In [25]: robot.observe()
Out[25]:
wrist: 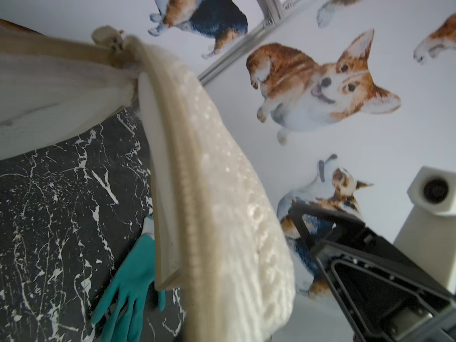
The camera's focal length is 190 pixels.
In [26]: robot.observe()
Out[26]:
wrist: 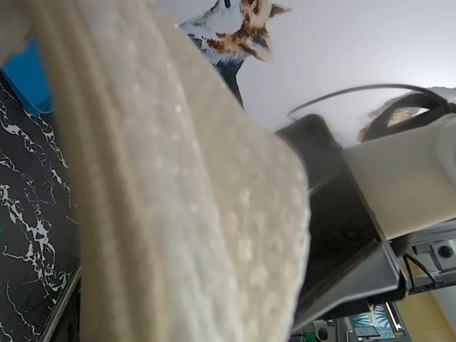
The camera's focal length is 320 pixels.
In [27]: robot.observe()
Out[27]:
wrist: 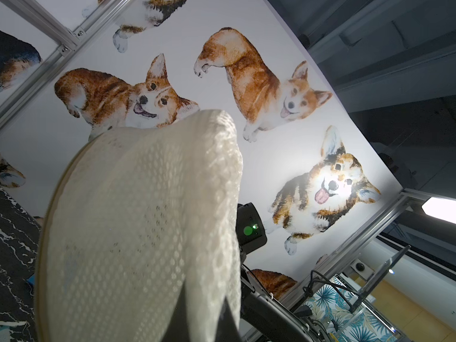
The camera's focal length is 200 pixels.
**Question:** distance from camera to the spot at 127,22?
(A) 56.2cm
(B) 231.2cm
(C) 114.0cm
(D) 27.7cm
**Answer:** (A) 56.2cm

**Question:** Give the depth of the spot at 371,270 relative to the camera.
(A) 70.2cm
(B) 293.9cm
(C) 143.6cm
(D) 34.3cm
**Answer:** (A) 70.2cm

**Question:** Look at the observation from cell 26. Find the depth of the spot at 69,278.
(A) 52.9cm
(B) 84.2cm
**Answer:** (A) 52.9cm

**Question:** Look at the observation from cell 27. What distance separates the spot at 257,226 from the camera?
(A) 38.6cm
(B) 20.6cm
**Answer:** (A) 38.6cm

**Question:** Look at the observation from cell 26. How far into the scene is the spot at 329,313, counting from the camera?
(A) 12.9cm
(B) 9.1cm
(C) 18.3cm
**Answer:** (C) 18.3cm

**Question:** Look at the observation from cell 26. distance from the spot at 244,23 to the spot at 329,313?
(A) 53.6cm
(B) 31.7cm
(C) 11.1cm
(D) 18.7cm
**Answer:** (A) 53.6cm

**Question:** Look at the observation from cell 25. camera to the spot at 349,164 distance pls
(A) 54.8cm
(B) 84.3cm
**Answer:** (A) 54.8cm

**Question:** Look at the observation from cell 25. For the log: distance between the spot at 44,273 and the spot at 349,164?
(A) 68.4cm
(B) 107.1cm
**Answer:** (A) 68.4cm

